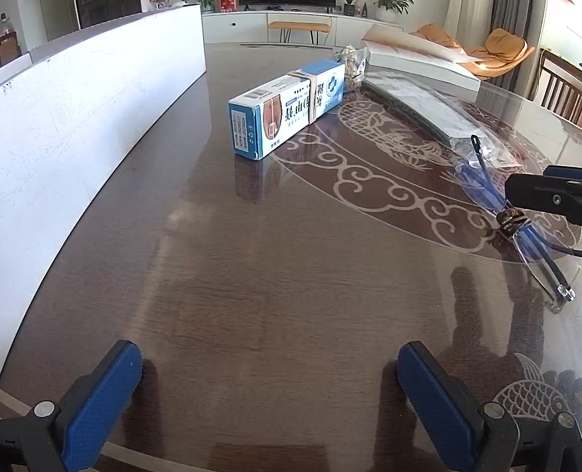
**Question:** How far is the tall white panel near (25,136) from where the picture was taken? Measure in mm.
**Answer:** 101 millimeters

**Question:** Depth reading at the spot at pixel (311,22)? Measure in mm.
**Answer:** 2237 millimeters

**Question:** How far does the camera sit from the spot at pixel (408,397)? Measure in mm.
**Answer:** 95 millimeters

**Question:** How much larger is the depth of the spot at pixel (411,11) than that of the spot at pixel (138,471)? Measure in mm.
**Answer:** 1991 millimeters

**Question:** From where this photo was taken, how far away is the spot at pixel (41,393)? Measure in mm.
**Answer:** 87 millimeters

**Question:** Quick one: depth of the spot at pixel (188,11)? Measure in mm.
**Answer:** 267 millimeters

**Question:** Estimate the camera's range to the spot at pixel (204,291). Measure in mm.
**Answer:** 132 millimeters

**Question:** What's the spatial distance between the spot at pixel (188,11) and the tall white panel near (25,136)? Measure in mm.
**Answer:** 267 millimeters

